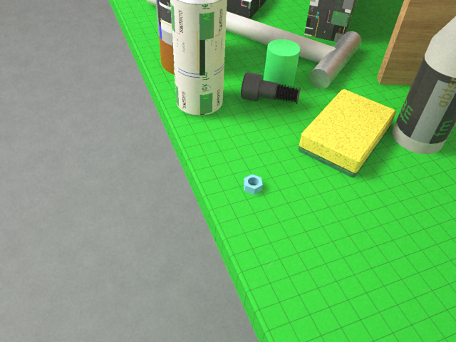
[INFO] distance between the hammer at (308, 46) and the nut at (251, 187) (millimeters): 244
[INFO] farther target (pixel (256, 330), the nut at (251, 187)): nut at (251, 187)
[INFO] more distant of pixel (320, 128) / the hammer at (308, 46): hammer at (308, 46)
